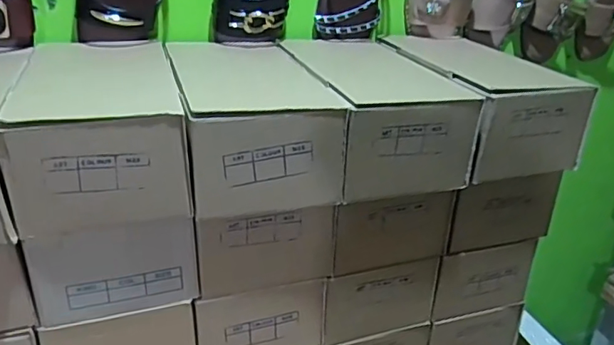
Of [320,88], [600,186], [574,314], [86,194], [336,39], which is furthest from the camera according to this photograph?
[574,314]

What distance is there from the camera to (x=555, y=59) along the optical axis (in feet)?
3.02

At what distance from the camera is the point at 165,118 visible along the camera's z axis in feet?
1.40

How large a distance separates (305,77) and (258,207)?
0.483ft

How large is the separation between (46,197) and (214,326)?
21.7 cm

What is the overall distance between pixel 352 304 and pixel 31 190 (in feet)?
1.15

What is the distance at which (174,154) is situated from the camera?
17.38 inches

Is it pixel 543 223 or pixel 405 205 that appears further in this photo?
pixel 543 223

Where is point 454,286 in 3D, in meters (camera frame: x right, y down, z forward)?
(0.180, 0.139, 0.650)

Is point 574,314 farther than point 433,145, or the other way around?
point 574,314

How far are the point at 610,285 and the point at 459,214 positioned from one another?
2.247ft

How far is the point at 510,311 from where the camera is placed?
699 millimetres

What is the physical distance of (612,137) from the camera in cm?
108.8

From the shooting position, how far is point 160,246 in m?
0.48

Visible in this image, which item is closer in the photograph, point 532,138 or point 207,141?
point 207,141

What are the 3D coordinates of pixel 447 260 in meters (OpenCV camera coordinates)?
(0.165, 0.103, 0.626)

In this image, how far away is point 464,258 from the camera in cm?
63.3

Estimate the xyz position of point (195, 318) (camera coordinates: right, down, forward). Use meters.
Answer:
(-0.112, 0.147, 0.534)

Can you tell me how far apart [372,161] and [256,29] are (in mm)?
252

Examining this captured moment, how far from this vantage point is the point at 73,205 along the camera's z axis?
436 mm

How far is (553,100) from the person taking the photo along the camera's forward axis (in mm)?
562

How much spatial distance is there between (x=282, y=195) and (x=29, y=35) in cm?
35.8

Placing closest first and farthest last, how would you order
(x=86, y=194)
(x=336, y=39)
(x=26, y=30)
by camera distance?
(x=86, y=194), (x=26, y=30), (x=336, y=39)
